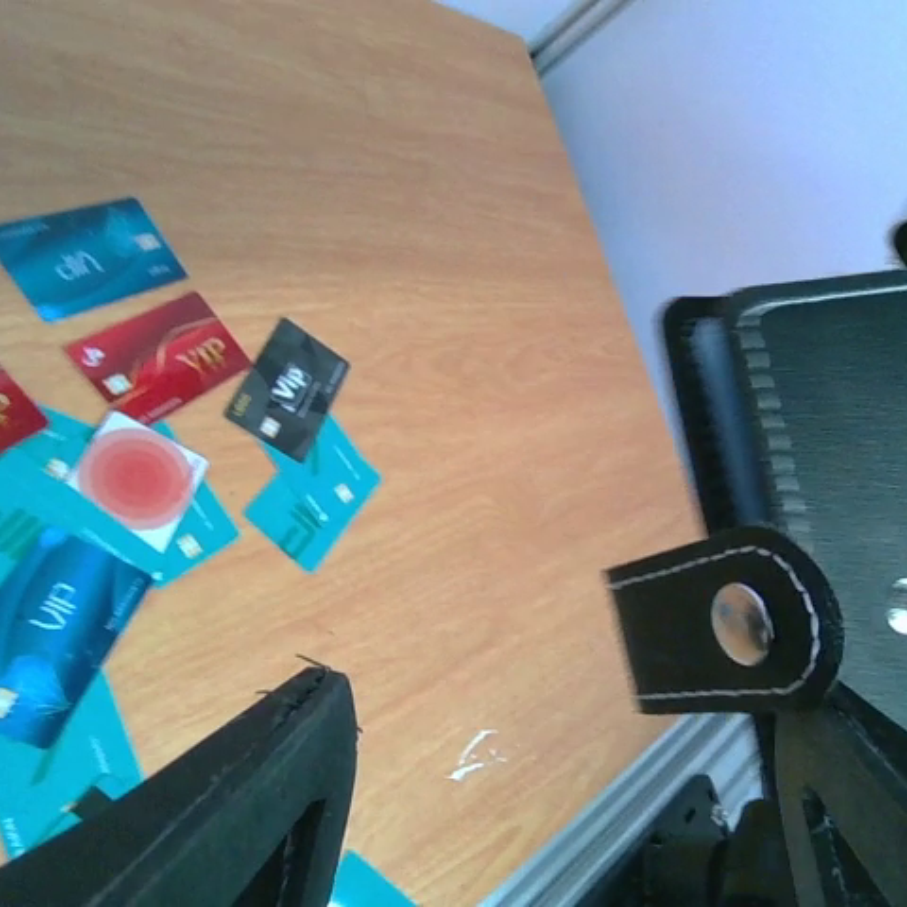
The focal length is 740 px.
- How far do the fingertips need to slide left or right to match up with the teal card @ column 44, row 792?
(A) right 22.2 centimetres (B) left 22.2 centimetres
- B
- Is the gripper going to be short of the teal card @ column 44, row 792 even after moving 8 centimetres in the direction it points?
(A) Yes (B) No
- A
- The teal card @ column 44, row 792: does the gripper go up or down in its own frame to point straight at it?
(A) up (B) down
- B
